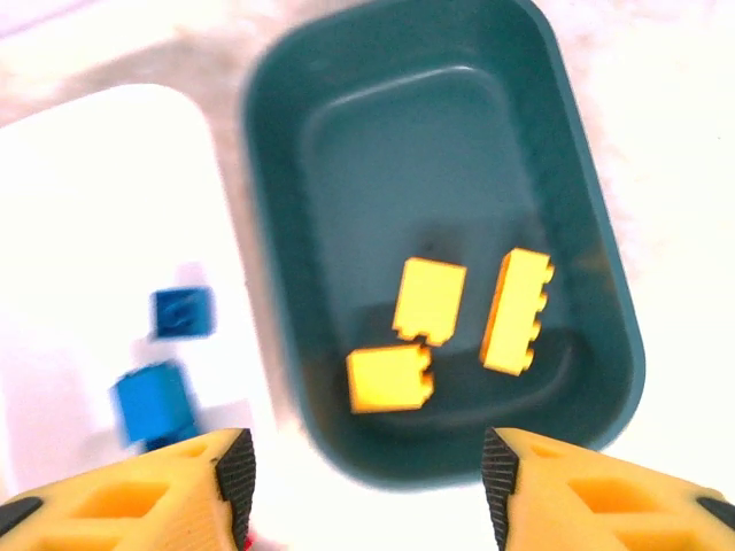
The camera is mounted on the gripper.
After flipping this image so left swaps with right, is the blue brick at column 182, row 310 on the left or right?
right

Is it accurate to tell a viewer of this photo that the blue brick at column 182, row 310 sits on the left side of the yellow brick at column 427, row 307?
yes

